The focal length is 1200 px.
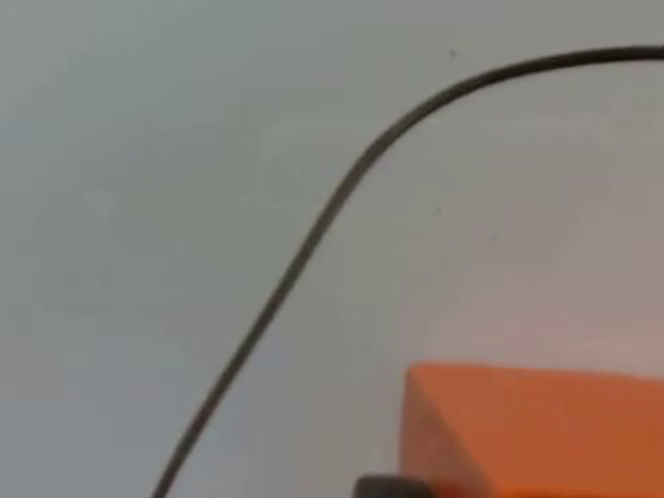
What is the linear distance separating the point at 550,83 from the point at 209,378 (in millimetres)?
52

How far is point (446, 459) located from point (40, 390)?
0.054 metres

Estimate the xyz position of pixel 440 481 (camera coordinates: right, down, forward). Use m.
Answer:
(0.010, 0.021, 0.111)

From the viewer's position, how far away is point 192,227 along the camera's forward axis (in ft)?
0.459

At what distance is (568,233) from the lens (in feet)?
0.465

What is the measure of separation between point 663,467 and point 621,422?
0.64 inches

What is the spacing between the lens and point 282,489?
0.142 metres

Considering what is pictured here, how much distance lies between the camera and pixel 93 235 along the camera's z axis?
139mm

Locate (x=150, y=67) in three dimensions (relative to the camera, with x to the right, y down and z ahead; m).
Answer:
(-0.021, -0.021, 0.139)

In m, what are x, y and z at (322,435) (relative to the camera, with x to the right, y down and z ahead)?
(-0.001, 0.022, 0.142)

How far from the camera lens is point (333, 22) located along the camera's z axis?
0.139m

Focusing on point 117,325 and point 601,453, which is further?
point 117,325

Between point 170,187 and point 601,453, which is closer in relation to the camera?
point 601,453

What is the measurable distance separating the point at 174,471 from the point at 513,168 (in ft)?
0.174

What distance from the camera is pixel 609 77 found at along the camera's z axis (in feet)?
0.462

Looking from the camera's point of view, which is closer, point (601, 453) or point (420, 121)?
point (601, 453)

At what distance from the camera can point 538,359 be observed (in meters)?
0.142

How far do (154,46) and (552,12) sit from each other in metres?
0.046

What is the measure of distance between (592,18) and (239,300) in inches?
2.03

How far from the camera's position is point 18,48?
0.452 ft

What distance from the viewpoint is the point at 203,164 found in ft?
0.458
